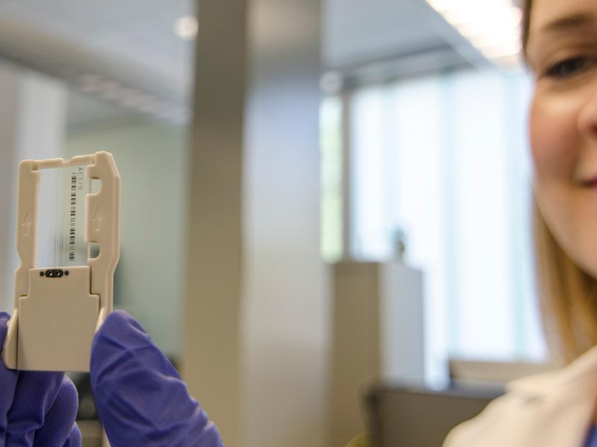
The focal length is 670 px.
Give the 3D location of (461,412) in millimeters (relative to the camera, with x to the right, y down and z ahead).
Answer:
(429, 501, 1816)

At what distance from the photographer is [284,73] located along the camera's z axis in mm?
2475

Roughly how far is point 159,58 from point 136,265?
222 cm

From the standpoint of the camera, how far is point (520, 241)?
4.60 meters

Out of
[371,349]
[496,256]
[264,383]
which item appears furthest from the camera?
[496,256]

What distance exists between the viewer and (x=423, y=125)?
5.12 metres

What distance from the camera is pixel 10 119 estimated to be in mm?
2925

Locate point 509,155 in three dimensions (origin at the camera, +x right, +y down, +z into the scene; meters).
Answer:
(1.43, -0.47, 4.70)

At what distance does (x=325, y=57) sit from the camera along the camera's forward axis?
4912 millimetres

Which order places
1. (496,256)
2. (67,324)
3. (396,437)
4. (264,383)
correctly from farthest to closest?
(496,256) > (264,383) > (396,437) > (67,324)

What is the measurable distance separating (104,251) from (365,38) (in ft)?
14.6

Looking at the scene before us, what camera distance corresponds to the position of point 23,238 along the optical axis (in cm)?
59

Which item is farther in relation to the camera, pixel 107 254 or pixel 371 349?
pixel 371 349

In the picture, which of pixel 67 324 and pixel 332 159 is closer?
pixel 67 324

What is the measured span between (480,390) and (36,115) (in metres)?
2.20

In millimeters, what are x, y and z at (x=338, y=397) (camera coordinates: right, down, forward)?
(174, 766, 2994)

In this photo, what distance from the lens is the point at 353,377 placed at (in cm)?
302

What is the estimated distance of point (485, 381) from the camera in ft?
7.52

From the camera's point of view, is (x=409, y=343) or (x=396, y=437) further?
(x=409, y=343)

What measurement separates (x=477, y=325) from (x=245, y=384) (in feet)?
9.75

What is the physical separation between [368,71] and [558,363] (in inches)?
171

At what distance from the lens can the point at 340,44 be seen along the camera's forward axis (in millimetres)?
4857

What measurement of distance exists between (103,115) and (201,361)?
4426 millimetres
